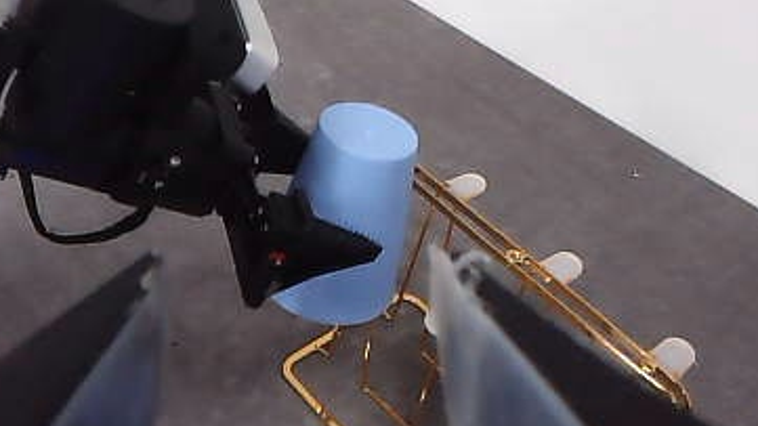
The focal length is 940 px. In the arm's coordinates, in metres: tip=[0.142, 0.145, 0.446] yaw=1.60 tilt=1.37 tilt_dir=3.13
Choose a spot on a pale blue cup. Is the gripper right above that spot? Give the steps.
Pale blue cup: at (355, 171)
Where the gripper would land: below the picture
Gap right in the picture: about 0.048 m
Gap up in the picture: about 0.254 m
Picture right, in the arm's axes = (cos(yaw), sin(yaw)) = (cos(1.60), sin(1.60)) = (-0.029, 1.000)
Picture up, in the arm's axes = (-sin(yaw), cos(yaw)) = (-1.000, -0.029)
Move = gap right * picture right + gap up * picture up = 0.048 * (-0.029, 1.000) + 0.254 * (-1.000, -0.029) = (-0.255, 0.041) m
Target = tip + move = (0.142, 0.145) + (-0.255, 0.041) = (-0.113, 0.186) m
Distance to move = sqrt((-0.255)^2 + 0.041^2) = 0.258 m
Lined up (within 0.02 m)? 0.258 >= 0.02, so no
